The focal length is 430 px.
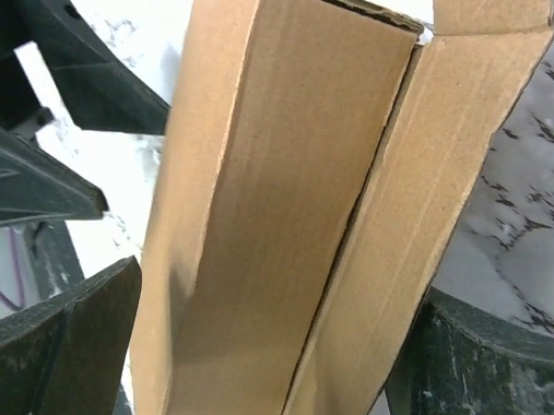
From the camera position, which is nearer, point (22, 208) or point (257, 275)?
point (257, 275)

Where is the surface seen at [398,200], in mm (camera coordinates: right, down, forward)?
(29, -2, 103)

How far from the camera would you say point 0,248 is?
2.097 ft

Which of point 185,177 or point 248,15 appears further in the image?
point 185,177

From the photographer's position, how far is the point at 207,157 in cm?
11.3

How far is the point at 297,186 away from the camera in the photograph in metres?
0.110

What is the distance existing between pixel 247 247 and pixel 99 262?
0.308 metres

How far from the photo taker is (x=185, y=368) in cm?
12.4

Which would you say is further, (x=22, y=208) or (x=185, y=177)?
(x=22, y=208)

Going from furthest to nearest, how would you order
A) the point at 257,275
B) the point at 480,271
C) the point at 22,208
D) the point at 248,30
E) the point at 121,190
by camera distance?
1. the point at 121,190
2. the point at 22,208
3. the point at 480,271
4. the point at 257,275
5. the point at 248,30

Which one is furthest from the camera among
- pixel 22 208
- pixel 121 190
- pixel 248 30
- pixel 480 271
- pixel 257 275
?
pixel 121 190

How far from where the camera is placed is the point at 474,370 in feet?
0.240

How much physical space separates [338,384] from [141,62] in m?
0.275

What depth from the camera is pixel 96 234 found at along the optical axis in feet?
1.256

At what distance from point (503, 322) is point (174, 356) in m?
0.085

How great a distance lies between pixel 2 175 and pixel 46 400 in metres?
0.123

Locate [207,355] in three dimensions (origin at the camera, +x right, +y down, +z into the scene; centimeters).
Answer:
(-2.0, 4.3, 12.4)

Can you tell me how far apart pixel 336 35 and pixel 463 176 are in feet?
0.137

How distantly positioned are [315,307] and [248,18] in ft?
0.265

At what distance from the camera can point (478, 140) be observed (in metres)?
0.084

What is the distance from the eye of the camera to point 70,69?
0.751 ft

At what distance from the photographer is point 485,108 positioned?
83mm

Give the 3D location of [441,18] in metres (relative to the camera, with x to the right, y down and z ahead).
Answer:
(0.036, -0.042, 0.095)
